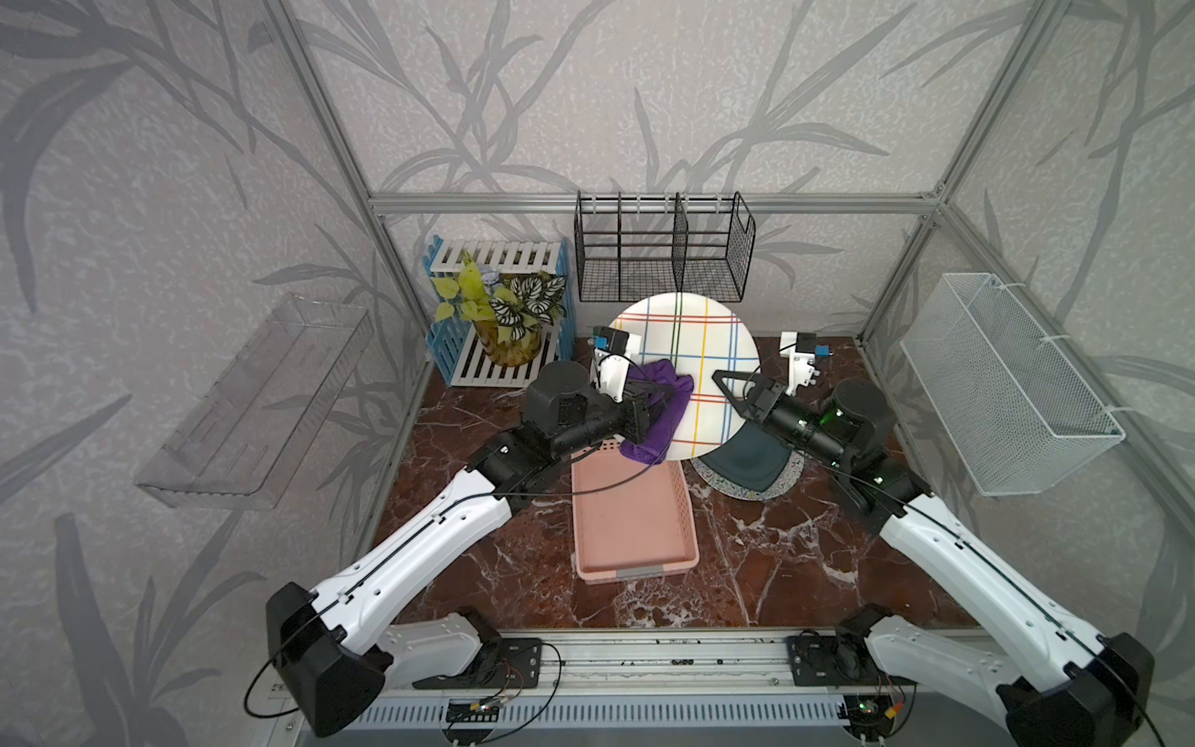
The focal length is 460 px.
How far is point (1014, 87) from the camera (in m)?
0.785
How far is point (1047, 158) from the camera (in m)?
0.744
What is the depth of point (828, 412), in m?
0.535
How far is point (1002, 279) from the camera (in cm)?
79.2
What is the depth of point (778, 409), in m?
0.601
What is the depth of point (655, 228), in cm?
103.7
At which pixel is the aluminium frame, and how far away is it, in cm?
(660, 202), 93.8 cm
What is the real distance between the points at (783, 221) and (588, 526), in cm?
78.0
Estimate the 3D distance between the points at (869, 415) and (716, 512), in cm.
48.6
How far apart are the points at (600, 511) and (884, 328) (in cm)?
87.7
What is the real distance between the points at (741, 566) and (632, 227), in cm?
73.8
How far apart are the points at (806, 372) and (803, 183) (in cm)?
53.2
